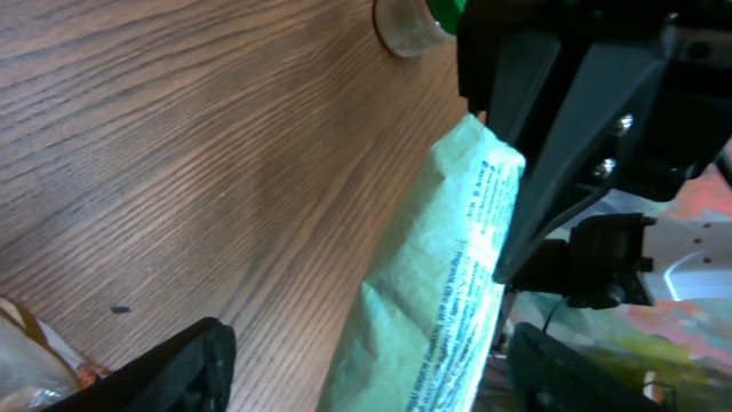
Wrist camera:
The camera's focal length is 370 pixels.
point (502,50) depth from viewpoint:
12.8 centimeters
point (502,50) to point (531,292) dist:
32.8 centimeters
sensor-to-point (112,340) distance:
19.3 centimeters
lens-to-point (158,196) distance:
21.1 centimeters
nearer item, point (531,292) vs point (269,136):
Point (269,136)
